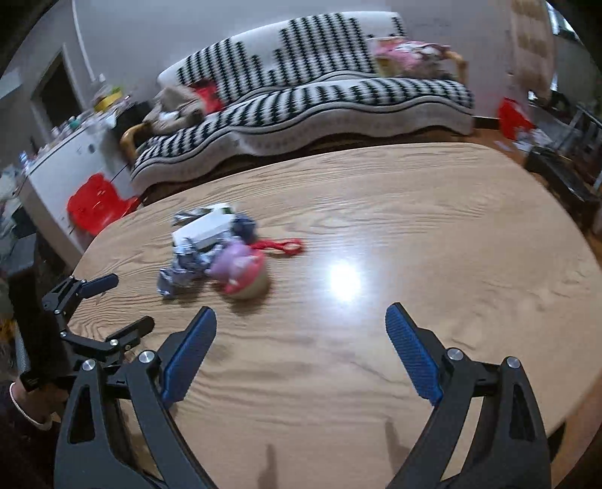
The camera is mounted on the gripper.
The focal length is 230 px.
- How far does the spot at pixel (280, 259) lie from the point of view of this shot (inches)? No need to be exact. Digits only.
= 11
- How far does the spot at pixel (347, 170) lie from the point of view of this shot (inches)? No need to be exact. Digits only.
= 15
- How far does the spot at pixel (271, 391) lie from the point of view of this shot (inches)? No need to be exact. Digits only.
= 7
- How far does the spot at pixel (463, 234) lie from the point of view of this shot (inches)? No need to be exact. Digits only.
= 9
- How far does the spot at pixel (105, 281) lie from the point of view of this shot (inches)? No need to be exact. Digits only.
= 8
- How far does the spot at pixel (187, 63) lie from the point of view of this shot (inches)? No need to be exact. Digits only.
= 37
